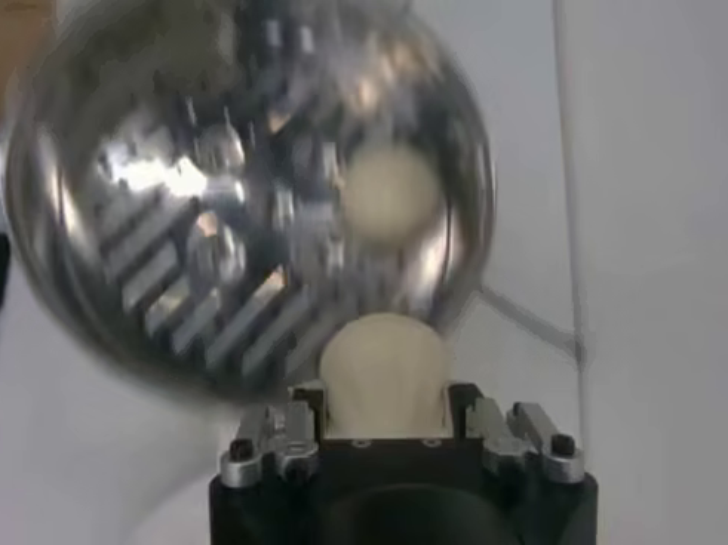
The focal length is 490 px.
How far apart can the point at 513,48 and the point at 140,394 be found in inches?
22.54

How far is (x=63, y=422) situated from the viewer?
16.84 inches

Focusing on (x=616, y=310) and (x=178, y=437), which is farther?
(x=616, y=310)

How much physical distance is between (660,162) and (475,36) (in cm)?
27.5

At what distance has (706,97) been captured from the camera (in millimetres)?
628

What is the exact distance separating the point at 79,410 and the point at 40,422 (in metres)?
0.032

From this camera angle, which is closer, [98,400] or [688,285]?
[98,400]

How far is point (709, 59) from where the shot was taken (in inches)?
25.19

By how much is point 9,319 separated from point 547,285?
0.540 m

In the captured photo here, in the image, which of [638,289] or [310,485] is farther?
[638,289]

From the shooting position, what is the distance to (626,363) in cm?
53.9

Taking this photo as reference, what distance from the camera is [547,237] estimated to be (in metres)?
0.562

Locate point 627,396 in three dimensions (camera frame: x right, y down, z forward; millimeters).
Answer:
(290, 136, 531)

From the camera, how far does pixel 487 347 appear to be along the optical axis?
20.52 inches

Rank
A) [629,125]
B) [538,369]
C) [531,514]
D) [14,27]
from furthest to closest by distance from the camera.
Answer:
1. [14,27]
2. [629,125]
3. [538,369]
4. [531,514]

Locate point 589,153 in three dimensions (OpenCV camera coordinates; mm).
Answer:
(269, -142, 583)

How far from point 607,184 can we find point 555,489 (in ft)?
1.697

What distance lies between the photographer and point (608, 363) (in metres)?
0.533

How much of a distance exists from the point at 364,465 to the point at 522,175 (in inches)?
19.32

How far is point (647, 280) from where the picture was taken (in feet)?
1.859

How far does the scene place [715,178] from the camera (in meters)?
0.612

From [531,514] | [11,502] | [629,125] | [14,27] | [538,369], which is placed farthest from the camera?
[14,27]

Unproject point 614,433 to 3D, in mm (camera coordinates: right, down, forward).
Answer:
(269, 172, 518)
